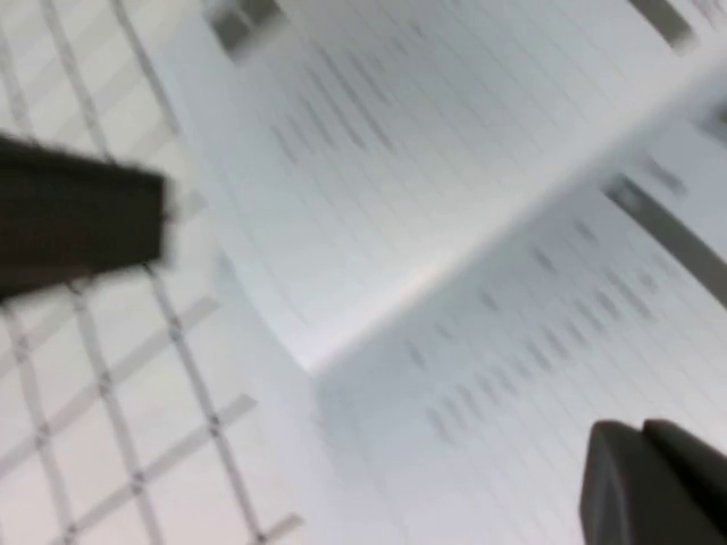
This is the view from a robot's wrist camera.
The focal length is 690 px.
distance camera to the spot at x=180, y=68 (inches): 13
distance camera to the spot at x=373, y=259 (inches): 10
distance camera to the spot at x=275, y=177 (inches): 11
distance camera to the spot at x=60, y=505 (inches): 12
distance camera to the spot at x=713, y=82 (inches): 8
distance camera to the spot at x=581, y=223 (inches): 8
